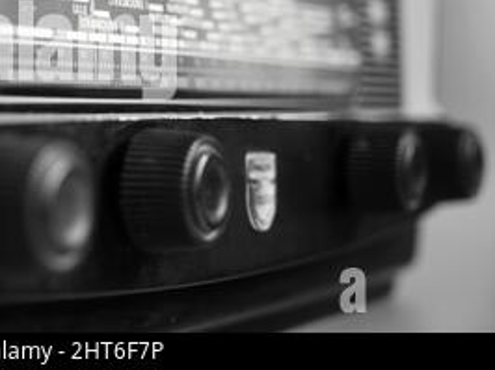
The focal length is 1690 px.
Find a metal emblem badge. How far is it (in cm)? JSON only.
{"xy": [261, 188], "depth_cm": 50.7}
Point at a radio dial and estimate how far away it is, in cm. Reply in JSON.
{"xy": [26, 209], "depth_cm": 39.8}
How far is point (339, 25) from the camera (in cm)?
58.6
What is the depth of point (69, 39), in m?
0.466
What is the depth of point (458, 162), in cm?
58.9
